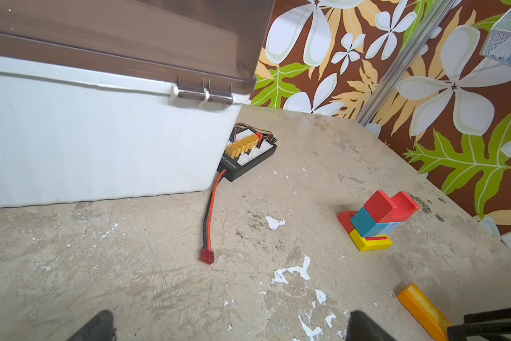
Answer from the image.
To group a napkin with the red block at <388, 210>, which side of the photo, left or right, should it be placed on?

right

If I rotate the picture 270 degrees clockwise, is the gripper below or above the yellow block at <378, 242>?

below

